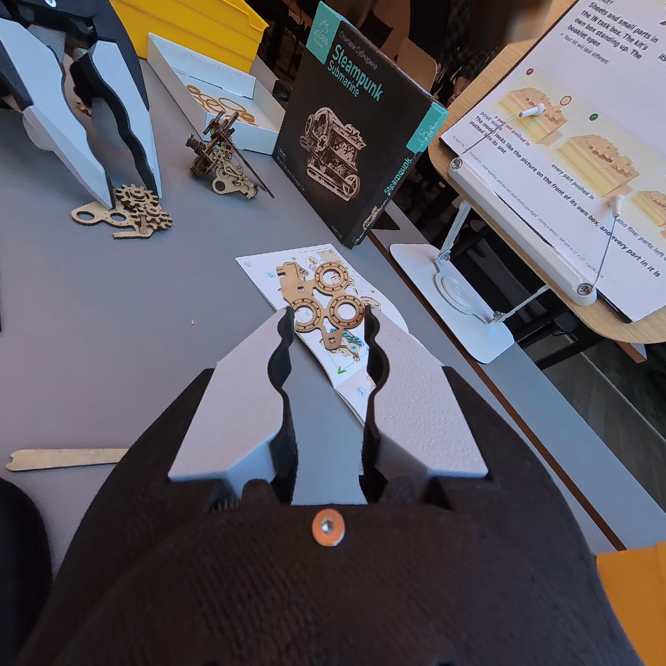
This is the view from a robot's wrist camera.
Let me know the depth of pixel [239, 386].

Roughly 8.5 cm.

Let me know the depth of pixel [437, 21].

Roughly 145.8 cm.

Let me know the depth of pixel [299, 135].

Roughly 37.1 cm.

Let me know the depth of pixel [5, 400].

Roughly 13.4 cm.

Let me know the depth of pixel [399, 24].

Roughly 476.6 cm.

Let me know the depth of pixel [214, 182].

Roughly 29.6 cm.

